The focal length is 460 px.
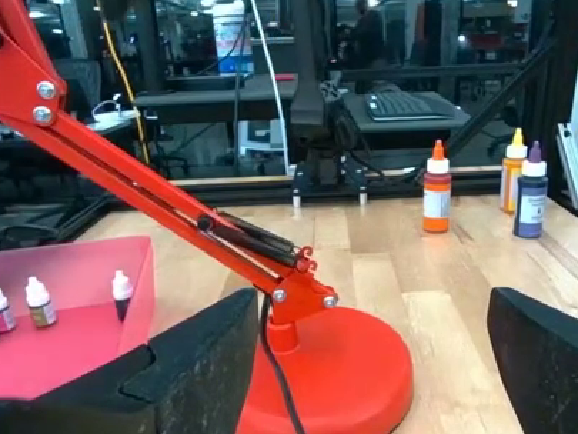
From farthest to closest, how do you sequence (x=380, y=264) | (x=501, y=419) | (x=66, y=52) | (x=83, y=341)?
(x=66, y=52) → (x=380, y=264) → (x=83, y=341) → (x=501, y=419)

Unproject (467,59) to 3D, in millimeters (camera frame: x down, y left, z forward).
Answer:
(-1137, -1287, 3226)

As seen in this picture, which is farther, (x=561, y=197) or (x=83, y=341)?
(x=561, y=197)

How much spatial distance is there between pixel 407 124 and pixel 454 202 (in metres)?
0.405

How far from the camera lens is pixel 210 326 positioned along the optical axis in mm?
83

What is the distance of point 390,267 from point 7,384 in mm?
373

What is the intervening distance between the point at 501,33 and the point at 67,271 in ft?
11.393

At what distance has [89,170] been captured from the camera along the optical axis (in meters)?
0.292

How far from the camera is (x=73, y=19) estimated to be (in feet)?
9.994

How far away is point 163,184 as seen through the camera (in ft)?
0.996

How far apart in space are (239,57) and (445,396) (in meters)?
1.512

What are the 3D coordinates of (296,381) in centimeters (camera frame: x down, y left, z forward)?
(11.2, -0.5, 31.1)

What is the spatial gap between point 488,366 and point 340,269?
8.46 inches

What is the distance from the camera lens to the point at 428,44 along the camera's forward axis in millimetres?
3149

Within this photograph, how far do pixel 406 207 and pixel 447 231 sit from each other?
116 millimetres

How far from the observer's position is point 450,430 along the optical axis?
29.2 cm

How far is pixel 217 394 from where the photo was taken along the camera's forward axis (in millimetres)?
80

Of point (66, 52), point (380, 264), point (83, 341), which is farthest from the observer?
point (66, 52)

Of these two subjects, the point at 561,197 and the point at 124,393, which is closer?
the point at 124,393

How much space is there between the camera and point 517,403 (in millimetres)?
87

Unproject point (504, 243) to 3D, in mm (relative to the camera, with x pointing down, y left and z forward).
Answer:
(33, -274, 561)

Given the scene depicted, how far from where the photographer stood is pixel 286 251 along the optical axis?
1.023 feet

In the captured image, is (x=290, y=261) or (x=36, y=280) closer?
(x=290, y=261)
